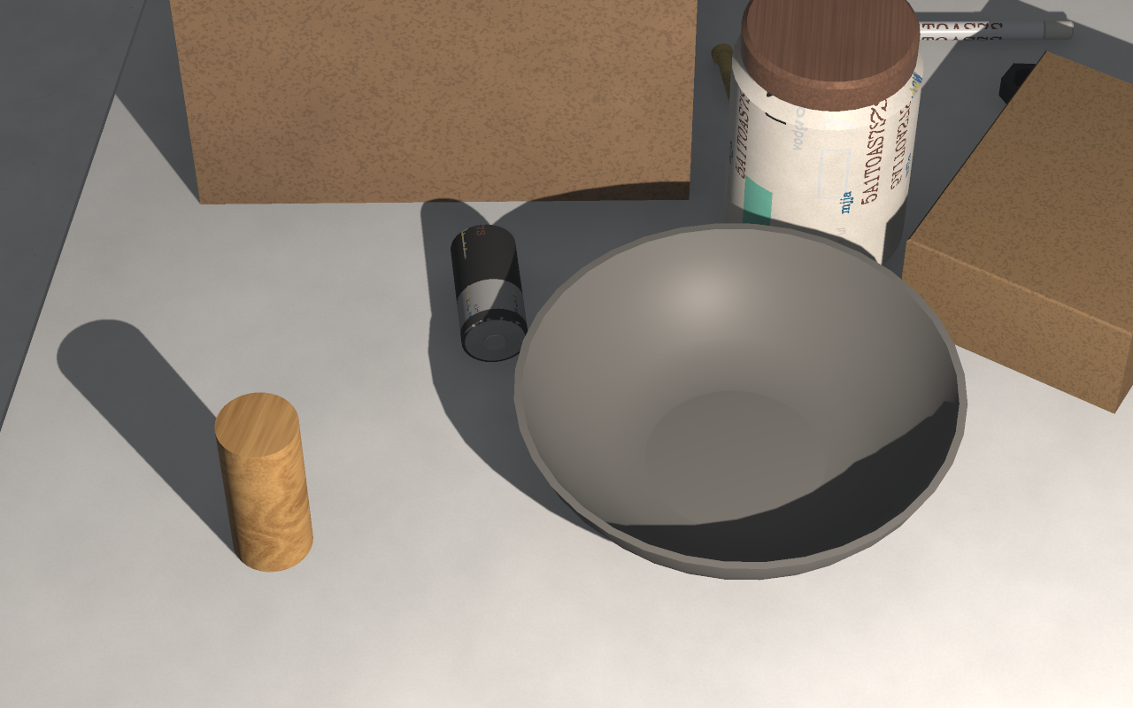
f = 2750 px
camera to the bowl at x=740, y=399 distance pls

about 1.049 metres

Depth-wise, the jar at x=824, y=119 or the point at x=76, y=154: which comes first?

the jar at x=824, y=119

how far is the cylinder at x=265, y=480 from the box at x=1041, y=236 in real life

about 0.312 metres

How distant is the point at x=819, y=232 from the jar at x=824, y=119?

about 0.058 metres

